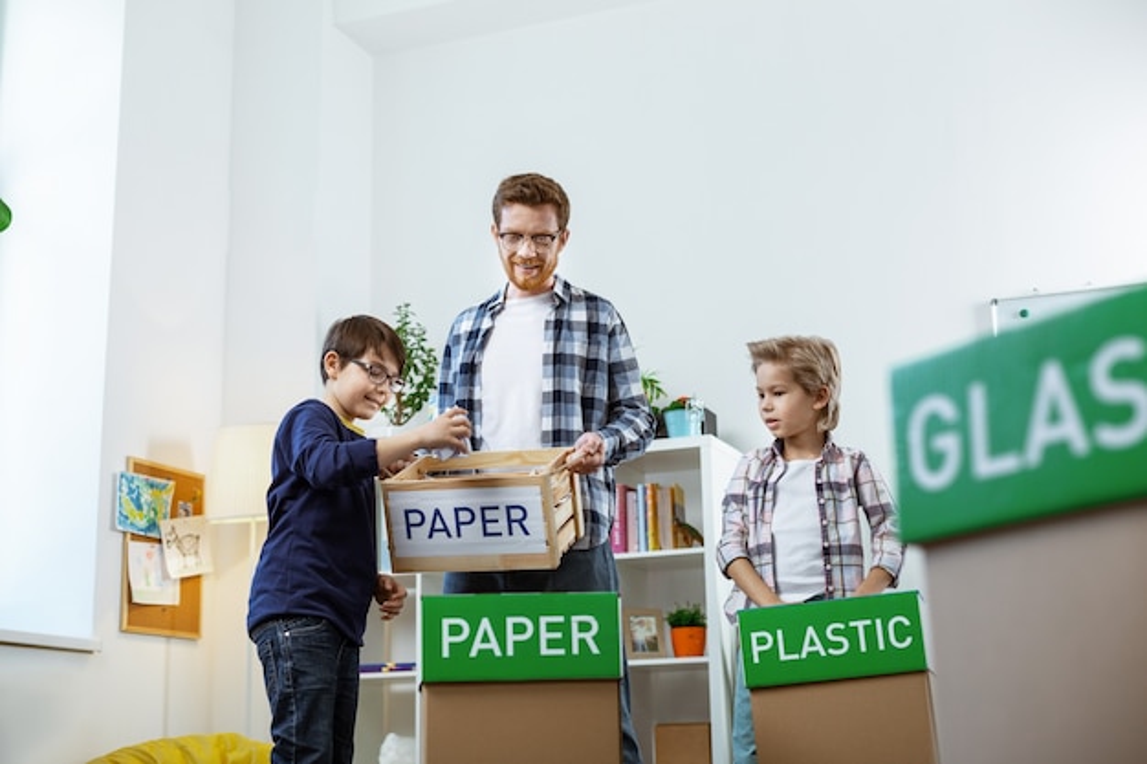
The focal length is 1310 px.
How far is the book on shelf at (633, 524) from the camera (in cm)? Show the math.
Endpoints: (632, 487), (633, 553)
Actual size ≈ 18.5 cm
Size in the image = √((633 - 632)² + (553 - 487)²) = 66 px
Depth = focal length · actual size / size in the image = 1310 · 18.5 / 66 = 367.2 cm
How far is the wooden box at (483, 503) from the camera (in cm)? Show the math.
Endpoints: (384, 517), (583, 507)
Actual size ≈ 29.4 cm
Size in the image = √((583 - 384)² + (517 - 507)²) = 199 px
Depth = focal length · actual size / size in the image = 1310 · 29.4 / 199 = 193.5 cm
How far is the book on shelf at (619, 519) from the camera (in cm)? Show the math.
Endpoints: (619, 484), (619, 554)
Actual size ≈ 19.6 cm
Size in the image = 554 - 484 = 70 px
Depth = focal length · actual size / size in the image = 1310 · 19.6 / 70 = 366.8 cm
